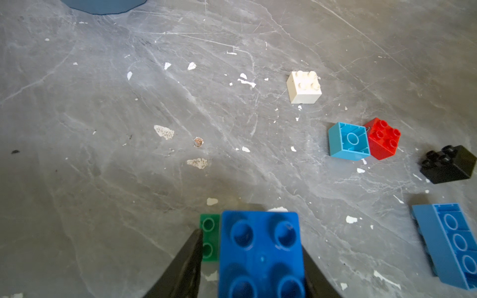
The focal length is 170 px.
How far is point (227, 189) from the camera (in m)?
0.162
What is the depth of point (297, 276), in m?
0.061
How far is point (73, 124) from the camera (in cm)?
16.4
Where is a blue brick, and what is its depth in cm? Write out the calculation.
Location: (260, 254)
Opposite edges: (219, 254), (302, 254)
Span in pixels = 302 − 219 = 83 px
Real span ≈ 3.2 cm
Depth = focal length × real span / span in pixels = 170 × 3.2 / 83 = 6.6 cm
